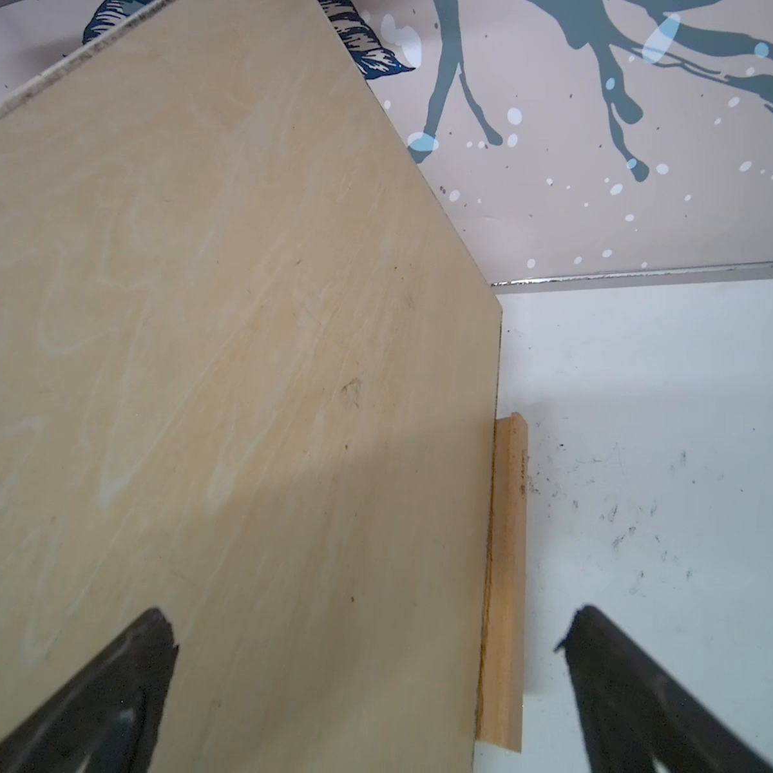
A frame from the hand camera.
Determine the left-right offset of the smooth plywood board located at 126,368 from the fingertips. It comes to 0.073 m to the left.
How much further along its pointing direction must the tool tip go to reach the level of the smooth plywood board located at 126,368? 0.052 m more.
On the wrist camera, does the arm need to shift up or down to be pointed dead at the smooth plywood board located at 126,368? Nudge it up.
